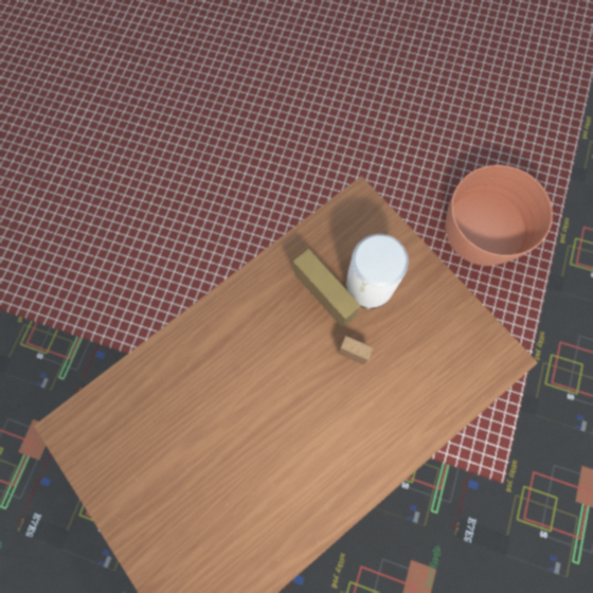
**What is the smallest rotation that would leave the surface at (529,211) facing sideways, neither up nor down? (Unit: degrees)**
10

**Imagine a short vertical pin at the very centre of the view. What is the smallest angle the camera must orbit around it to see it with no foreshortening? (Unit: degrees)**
76

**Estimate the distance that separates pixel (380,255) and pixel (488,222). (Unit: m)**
0.229

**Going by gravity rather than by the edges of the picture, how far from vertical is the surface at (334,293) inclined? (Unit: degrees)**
89

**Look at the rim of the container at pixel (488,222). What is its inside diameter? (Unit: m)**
0.127

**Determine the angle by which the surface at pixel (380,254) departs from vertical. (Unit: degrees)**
90

